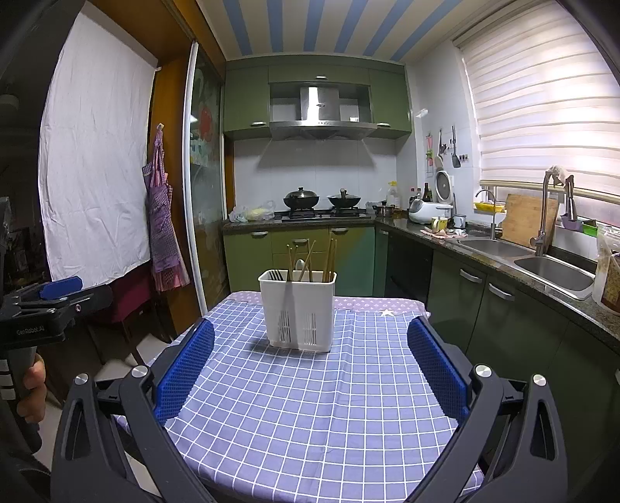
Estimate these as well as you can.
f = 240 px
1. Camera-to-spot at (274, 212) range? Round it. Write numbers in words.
eight feet
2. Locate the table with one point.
(310, 418)
